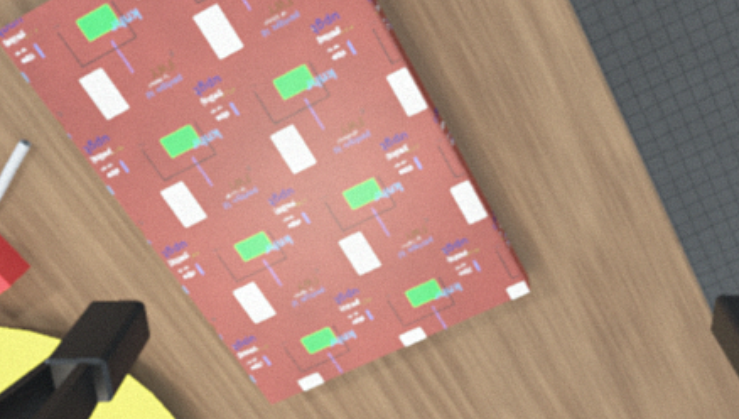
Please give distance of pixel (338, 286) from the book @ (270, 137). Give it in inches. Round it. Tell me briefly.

The direct distance between pixel (338, 286) and the book @ (270, 137) works out to 3 inches.

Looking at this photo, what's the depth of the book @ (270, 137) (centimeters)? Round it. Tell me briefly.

The book @ (270, 137) appears at a camera distance of 37 centimeters.

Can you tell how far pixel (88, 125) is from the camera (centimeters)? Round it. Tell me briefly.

The distance from the camera to pixel (88, 125) is 38 centimeters.

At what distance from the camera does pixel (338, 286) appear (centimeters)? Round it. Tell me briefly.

The camera is separated from pixel (338, 286) by 40 centimeters.

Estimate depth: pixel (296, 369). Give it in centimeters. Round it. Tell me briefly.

The distance between the lens and pixel (296, 369) is 42 centimeters.

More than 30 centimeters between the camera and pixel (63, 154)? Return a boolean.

true

